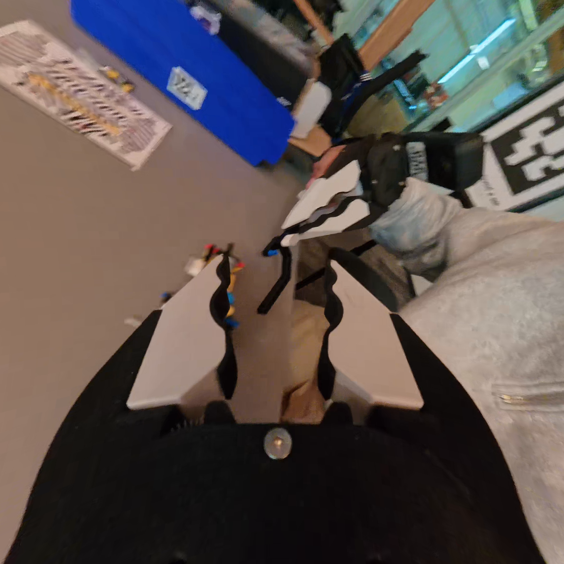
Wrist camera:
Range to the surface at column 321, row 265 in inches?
66.9

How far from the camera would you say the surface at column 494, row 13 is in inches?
145.7

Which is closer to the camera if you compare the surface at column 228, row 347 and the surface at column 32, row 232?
surface at column 228, row 347

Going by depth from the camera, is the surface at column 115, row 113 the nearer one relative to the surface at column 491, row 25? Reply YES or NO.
YES

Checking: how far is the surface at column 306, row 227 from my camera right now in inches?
10.0

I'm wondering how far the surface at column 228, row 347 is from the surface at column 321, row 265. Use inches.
65.2

